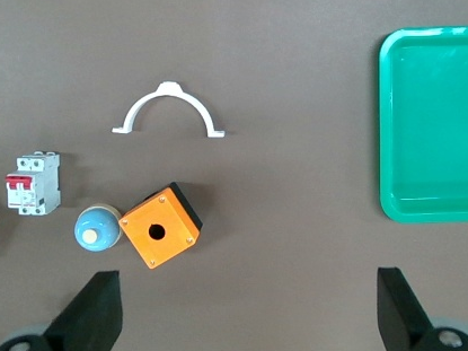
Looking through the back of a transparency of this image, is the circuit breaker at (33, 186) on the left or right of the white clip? right
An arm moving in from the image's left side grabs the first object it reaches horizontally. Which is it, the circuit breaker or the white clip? the circuit breaker
